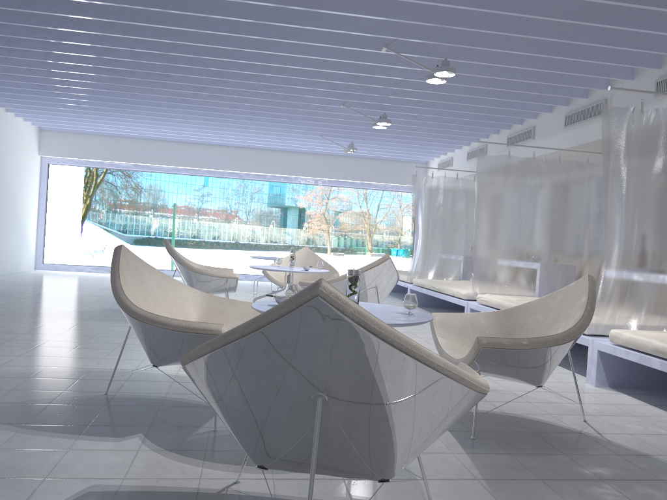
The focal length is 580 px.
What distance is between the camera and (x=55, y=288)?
7.52 metres

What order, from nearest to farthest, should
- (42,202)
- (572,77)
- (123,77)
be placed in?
1. (572,77)
2. (123,77)
3. (42,202)

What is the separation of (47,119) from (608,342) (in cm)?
862

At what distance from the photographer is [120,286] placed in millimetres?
2593

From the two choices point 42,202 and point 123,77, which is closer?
point 123,77

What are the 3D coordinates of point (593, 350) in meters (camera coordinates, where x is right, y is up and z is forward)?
(1.72, -0.67, 3.82)

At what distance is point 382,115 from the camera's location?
263 inches

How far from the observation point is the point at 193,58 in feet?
18.5

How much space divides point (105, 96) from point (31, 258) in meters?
4.27

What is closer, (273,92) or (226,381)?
(226,381)

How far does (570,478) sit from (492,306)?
3368mm

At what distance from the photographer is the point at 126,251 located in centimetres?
289

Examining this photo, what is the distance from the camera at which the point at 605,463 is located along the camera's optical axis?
93.9 inches

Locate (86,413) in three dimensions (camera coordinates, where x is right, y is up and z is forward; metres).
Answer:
(-1.11, -0.73, 2.60)

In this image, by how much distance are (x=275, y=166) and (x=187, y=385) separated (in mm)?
7830

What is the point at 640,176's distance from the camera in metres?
3.87

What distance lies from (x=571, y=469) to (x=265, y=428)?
144cm

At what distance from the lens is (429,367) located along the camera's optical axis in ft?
4.41

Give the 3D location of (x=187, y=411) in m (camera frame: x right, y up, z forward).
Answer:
(-0.68, -0.76, 2.71)

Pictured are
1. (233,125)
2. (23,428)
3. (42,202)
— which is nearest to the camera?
(23,428)

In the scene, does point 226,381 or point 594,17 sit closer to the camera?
point 226,381

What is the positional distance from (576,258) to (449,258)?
2.31 m

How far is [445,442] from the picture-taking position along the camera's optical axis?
2.51m
